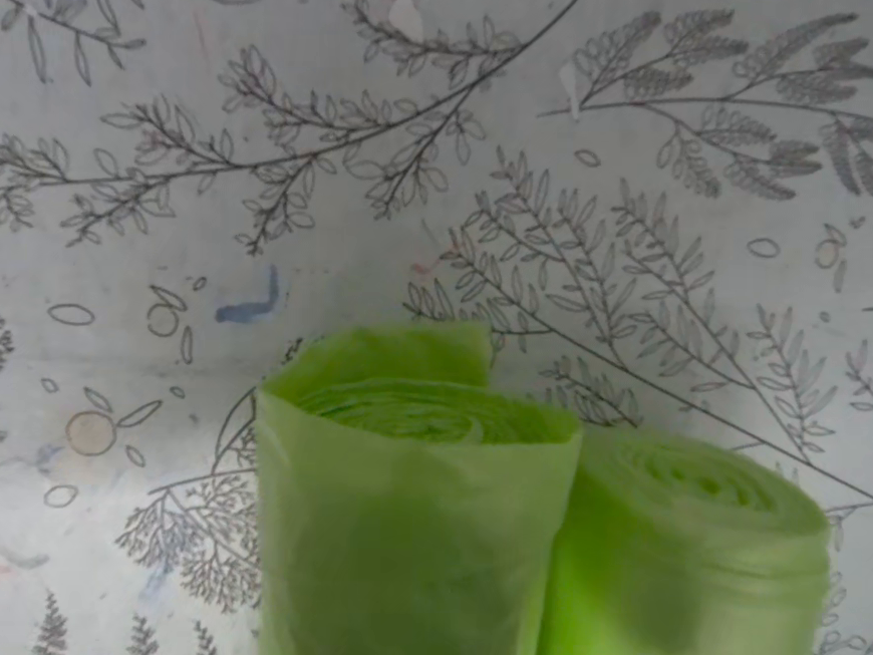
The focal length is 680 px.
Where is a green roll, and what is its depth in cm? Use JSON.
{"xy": [416, 476], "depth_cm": 9.6}
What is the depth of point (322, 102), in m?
0.130
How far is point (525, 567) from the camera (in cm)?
10.3
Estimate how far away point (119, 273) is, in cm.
13.0
